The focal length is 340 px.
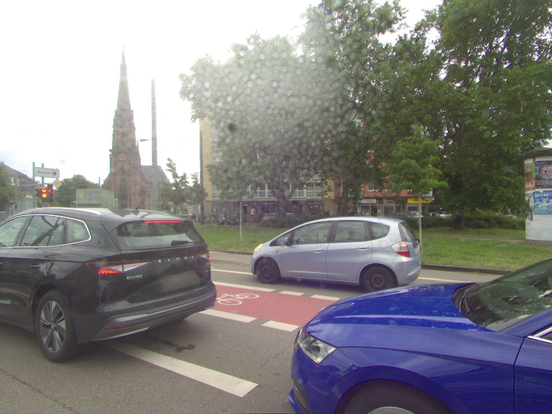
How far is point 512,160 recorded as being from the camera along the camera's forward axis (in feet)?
80.4

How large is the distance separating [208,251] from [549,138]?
26835mm

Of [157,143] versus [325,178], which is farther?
[325,178]

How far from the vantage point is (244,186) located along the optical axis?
58.9 ft

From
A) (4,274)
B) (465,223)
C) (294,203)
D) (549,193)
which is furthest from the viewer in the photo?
(294,203)

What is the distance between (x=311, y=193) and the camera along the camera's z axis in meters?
51.5

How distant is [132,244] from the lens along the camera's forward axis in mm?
3503

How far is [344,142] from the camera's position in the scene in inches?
1209

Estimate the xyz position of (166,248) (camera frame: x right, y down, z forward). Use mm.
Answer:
(-1212, 436, 3705)

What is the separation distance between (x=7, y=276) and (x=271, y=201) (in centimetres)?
4736

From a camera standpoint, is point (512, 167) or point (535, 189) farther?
point (512, 167)

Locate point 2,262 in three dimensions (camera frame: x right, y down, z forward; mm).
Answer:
(-3390, 659, 4135)

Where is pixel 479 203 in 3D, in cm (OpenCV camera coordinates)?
(1457, -22, 2455)

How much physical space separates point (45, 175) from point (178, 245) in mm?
19497

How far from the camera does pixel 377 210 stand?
55.9 metres

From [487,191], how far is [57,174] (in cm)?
2819

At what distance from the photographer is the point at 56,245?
3.68m

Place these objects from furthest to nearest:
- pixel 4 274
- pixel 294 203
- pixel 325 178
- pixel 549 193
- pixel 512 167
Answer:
pixel 294 203 → pixel 325 178 → pixel 512 167 → pixel 549 193 → pixel 4 274

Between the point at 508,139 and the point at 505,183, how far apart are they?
3019mm

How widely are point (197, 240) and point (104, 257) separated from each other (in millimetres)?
1235

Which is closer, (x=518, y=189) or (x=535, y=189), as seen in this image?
(x=535, y=189)

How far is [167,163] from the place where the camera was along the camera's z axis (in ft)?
92.1

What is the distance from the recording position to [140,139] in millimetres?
22620
